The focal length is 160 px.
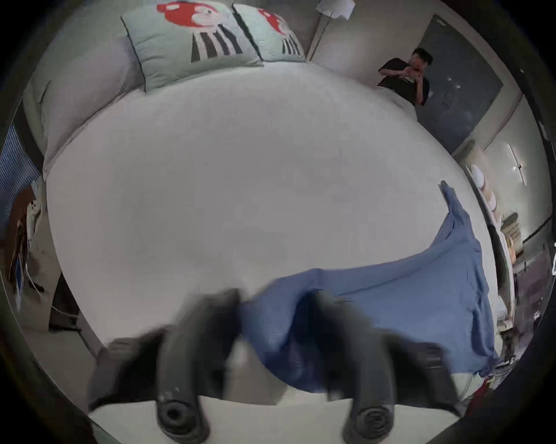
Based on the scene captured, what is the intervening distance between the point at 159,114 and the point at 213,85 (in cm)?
15.4

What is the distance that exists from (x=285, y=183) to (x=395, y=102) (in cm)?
149.9

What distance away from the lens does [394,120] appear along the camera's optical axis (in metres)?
0.451

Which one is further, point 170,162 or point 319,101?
point 319,101

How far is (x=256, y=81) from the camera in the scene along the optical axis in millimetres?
310

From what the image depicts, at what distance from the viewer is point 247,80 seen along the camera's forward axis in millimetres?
304

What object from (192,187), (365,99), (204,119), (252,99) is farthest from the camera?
(365,99)

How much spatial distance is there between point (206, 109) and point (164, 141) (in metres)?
0.094

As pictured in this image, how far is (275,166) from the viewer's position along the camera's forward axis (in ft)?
0.587

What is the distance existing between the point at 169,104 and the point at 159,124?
0.256 ft

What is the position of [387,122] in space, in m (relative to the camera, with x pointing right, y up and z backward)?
(0.356, 0.327, -0.396)

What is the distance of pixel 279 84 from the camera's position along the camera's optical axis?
32.4 cm

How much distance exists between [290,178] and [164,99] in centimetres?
31.8

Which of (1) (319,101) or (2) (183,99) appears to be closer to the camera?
(2) (183,99)

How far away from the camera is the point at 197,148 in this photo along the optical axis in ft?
0.557

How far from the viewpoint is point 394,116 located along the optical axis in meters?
0.505

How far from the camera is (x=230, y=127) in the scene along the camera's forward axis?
0.198m

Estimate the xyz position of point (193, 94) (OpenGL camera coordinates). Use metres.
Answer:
(-0.170, 0.255, -0.234)

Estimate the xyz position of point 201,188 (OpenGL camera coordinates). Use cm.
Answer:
(-7.5, 3.2, -14.8)

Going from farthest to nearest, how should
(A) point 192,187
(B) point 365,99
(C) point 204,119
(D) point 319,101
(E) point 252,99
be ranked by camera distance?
1. (B) point 365,99
2. (D) point 319,101
3. (E) point 252,99
4. (C) point 204,119
5. (A) point 192,187

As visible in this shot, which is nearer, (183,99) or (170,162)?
(170,162)

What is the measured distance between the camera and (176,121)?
188mm
